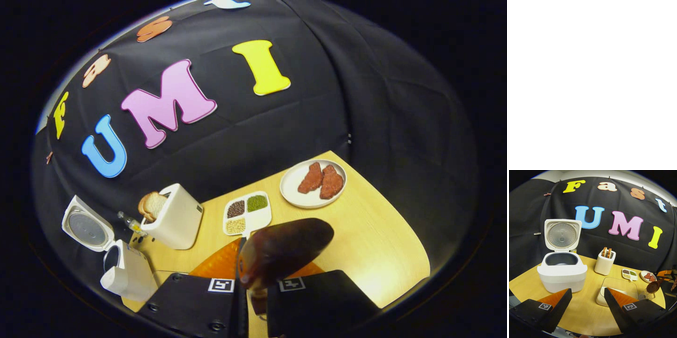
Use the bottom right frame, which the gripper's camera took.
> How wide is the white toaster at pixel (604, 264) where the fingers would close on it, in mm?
115 mm
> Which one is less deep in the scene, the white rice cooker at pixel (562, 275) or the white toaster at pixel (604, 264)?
the white rice cooker
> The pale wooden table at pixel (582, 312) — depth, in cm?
25.1 cm
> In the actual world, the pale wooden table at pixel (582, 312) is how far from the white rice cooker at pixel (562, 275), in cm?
22.9 cm
